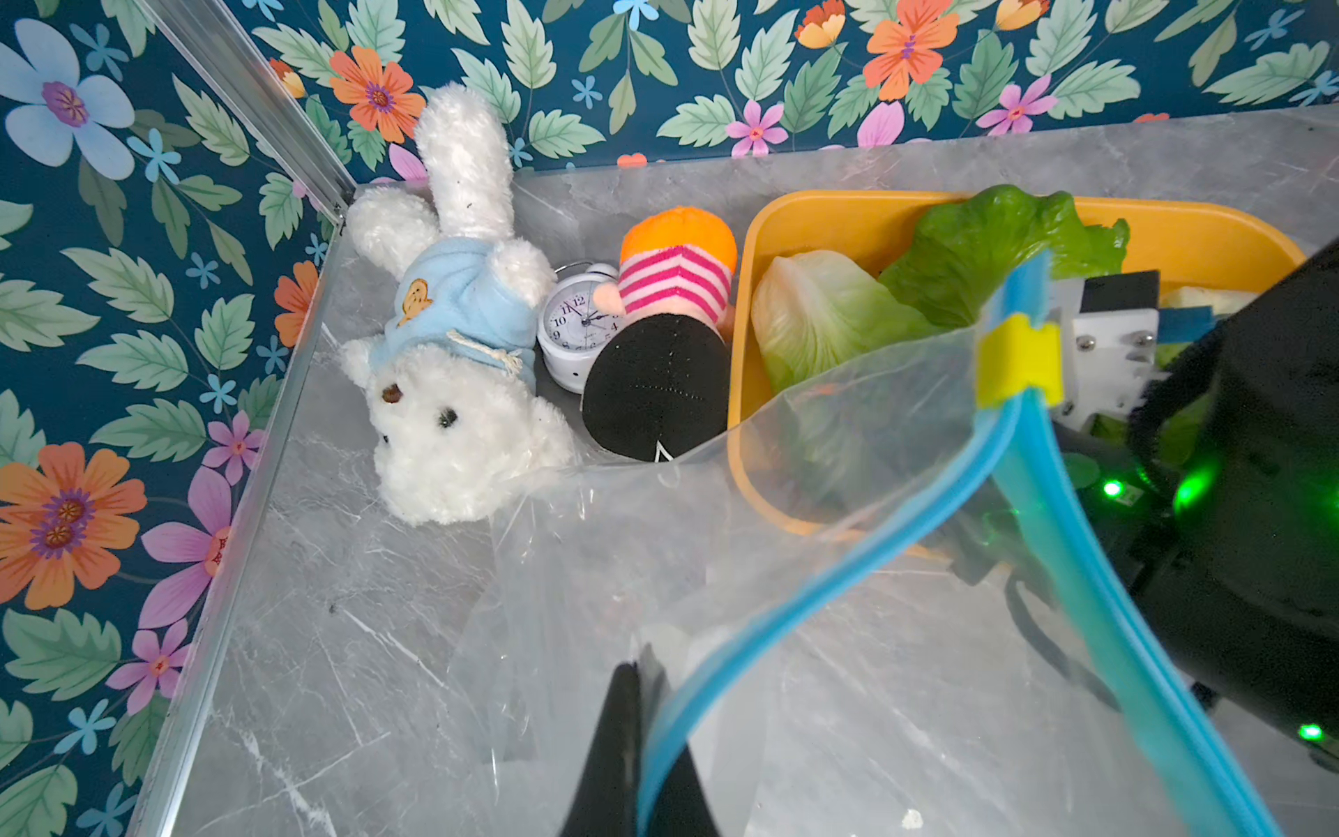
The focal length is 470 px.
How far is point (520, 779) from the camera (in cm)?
30.1
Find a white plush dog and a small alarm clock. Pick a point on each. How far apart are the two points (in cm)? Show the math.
White plush dog: pixel (467, 428), depth ≈ 30.3 cm
Small alarm clock: pixel (579, 329), depth ≈ 37.6 cm
Offset across the image ≈ 9.6 cm
Depth offset = 37.6 - 30.3 = 7.3 cm
Distance = √(offset across the image² + depth offset²) = √(9.6² + 7.3²) = 12.1 cm
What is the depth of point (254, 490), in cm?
41.4
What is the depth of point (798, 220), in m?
0.371
